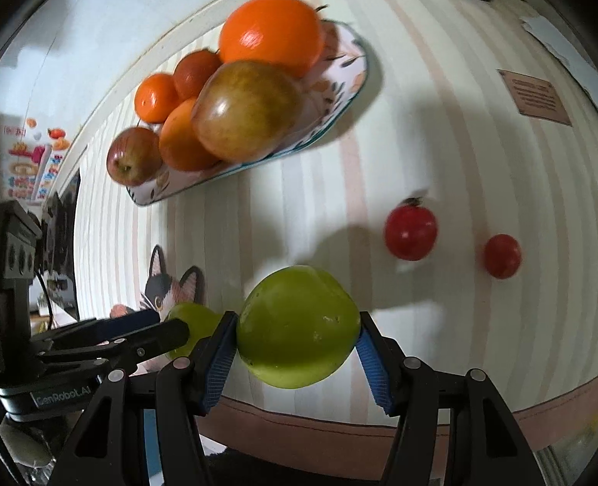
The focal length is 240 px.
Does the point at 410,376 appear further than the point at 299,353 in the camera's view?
No

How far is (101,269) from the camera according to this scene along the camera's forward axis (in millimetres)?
295

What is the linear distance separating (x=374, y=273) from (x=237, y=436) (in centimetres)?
21.1

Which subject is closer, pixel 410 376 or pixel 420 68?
pixel 410 376

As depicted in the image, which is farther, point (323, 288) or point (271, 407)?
point (271, 407)

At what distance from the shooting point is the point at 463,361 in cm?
11.4

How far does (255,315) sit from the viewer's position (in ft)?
0.305

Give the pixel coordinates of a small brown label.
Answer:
[534, 96]

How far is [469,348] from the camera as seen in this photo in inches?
4.46

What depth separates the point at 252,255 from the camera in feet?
0.577

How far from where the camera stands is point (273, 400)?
164mm

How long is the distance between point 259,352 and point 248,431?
6.35 inches

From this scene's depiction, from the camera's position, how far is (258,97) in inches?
3.93

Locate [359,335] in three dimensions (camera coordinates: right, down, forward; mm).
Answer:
(28, 42, 100)

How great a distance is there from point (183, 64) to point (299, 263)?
0.648 ft

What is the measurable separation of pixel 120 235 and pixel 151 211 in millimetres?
93

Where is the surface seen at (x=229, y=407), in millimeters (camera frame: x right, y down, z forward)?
(-66, 156, 181)

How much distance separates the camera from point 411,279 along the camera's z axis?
0.133m
